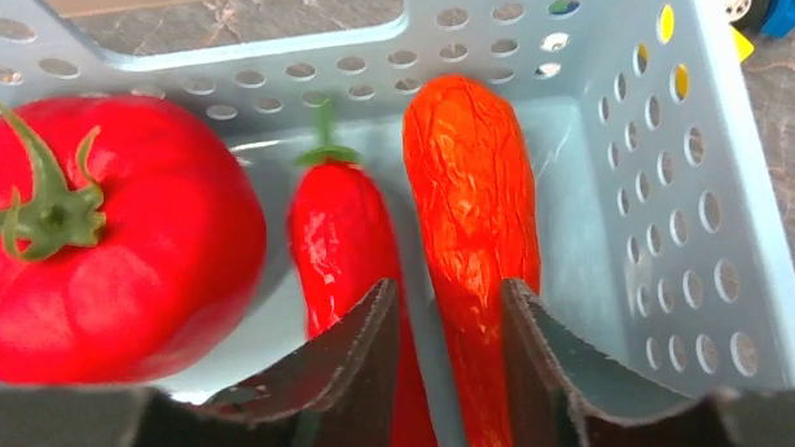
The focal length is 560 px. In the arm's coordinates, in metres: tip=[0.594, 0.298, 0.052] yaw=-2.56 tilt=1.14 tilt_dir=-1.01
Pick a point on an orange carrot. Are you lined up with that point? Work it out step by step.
Orange carrot: at (473, 197)
Spot straight below the gripper: (449, 287)
Offset right in the picture ~ 0.006 m
Offset up in the picture ~ 0.024 m
Picture right, in the arm's axes = (cos(yaw), sin(yaw)) = (cos(-2.56), sin(-2.56)) = (-0.836, -0.549)
Picture up, in the arm's axes = (-sin(yaw), cos(yaw)) = (0.549, -0.836)
Move = offset right * picture right + offset up * picture up = 0.006 * (-0.836, -0.549) + 0.024 * (0.549, -0.836) = (0.008, -0.023) m
Target = tip + move = (0.594, 0.298) + (0.008, -0.023) = (0.602, 0.275) m
Length of the move = sqrt(0.008**2 + (-0.023)**2) = 0.024 m
Lined up (within 0.02 m)? 0.024 >= 0.02, so no
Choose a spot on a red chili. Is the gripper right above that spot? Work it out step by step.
Red chili: at (343, 236)
Spot straight below the gripper: (449, 287)
Offset right in the picture ~ -0.028 m
Offset up in the picture ~ 0.015 m
Picture right, in the arm's axes = (cos(yaw), sin(yaw)) = (cos(-2.56), sin(-2.56)) = (-0.836, -0.549)
Picture up, in the arm's axes = (-sin(yaw), cos(yaw)) = (0.549, -0.836)
Move = offset right * picture right + offset up * picture up = -0.028 * (-0.836, -0.549) + 0.015 * (0.549, -0.836) = (0.032, 0.003) m
Target = tip + move = (0.594, 0.298) + (0.032, 0.003) = (0.626, 0.301) m
Length of the move = sqrt(0.032**2 + 0.003**2) = 0.032 m
Lined up (within 0.02 m)? 0.032 >= 0.02, so no
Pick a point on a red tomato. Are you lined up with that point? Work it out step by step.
Red tomato: at (78, 236)
Spot straight below the gripper: (449, 287)
Offset right in the picture ~ -0.082 m
Offset up in the picture ~ 0.008 m
Picture right, in the arm's axes = (cos(yaw), sin(yaw)) = (cos(-2.56), sin(-2.56)) = (-0.836, -0.549)
Picture up, in the arm's axes = (-sin(yaw), cos(yaw)) = (0.549, -0.836)
Move = offset right * picture right + offset up * picture up = -0.082 * (-0.836, -0.549) + 0.008 * (0.549, -0.836) = (0.073, 0.038) m
Target = tip + move = (0.594, 0.298) + (0.073, 0.038) = (0.667, 0.336) m
Length of the move = sqrt(0.073**2 + 0.038**2) = 0.082 m
Lined up (within 0.02 m)? 0.082 >= 0.02, so no
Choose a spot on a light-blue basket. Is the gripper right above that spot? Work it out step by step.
Light-blue basket: at (686, 170)
Spot straight below the gripper: (449, 287)
Offset right in the picture ~ 0.055 m
Offset up in the picture ~ 0.024 m
Picture right, in the arm's axes = (cos(yaw), sin(yaw)) = (cos(-2.56), sin(-2.56)) = (-0.836, -0.549)
Picture up, in the arm's axes = (-sin(yaw), cos(yaw)) = (0.549, -0.836)
Move = offset right * picture right + offset up * picture up = 0.055 * (-0.836, -0.549) + 0.024 * (0.549, -0.836) = (-0.033, -0.050) m
Target = tip + move = (0.594, 0.298) + (-0.033, -0.050) = (0.561, 0.248) m
Length of the move = sqrt((-0.033)**2 + (-0.050)**2) = 0.060 m
Lined up (within 0.02 m)? 0.060 >= 0.02, so no
